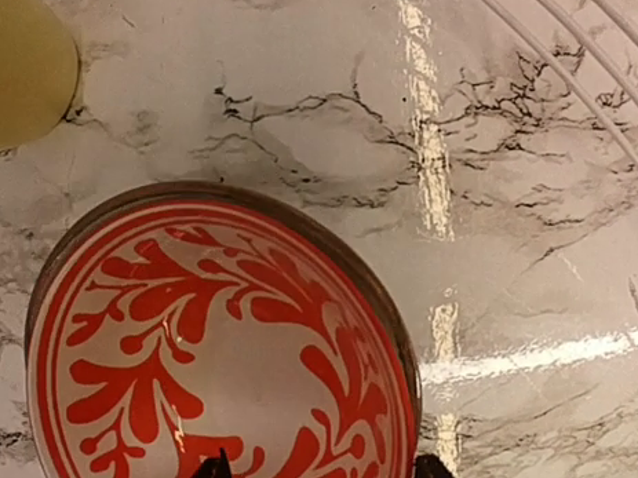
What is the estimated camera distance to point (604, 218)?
160mm

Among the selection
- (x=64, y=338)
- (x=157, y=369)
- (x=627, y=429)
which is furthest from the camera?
(x=627, y=429)

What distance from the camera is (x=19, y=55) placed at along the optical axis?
0.13 m

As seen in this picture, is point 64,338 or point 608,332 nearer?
point 64,338

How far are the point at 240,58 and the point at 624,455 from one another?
242mm

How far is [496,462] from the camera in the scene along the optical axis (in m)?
0.17

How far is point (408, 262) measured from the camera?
0.558 ft

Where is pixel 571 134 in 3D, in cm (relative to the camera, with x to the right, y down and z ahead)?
(9.7, -4.0, 15.8)

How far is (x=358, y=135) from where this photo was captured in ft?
0.55

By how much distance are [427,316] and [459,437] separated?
0.06 metres

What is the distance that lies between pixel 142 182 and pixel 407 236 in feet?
0.35

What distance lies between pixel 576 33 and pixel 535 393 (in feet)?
0.48

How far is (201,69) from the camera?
0.17m

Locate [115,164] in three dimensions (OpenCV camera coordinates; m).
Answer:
(-0.084, -0.031, 0.178)

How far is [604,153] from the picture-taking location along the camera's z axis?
158 mm

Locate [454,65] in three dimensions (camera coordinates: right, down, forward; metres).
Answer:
(0.050, -0.065, 0.161)

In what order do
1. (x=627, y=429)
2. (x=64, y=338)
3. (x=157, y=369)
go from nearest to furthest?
(x=64, y=338) < (x=157, y=369) < (x=627, y=429)

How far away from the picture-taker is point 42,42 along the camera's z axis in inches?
5.56

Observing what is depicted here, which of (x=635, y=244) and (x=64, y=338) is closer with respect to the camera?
(x=64, y=338)

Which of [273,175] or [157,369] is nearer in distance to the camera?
[157,369]

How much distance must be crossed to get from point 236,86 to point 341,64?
4.1 cm

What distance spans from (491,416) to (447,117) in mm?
120

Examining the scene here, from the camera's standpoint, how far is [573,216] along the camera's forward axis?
0.530 feet
